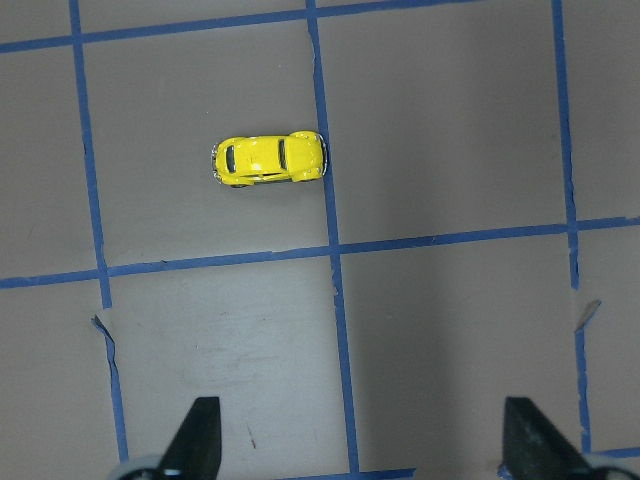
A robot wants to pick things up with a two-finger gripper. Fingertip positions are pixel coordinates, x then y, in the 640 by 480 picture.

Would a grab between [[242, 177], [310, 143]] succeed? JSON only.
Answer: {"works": false, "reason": "too_narrow"}

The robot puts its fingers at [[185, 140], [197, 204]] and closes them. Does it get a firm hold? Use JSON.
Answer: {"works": false, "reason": "misses"}

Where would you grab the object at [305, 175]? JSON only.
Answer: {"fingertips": [[266, 130], [270, 192]]}

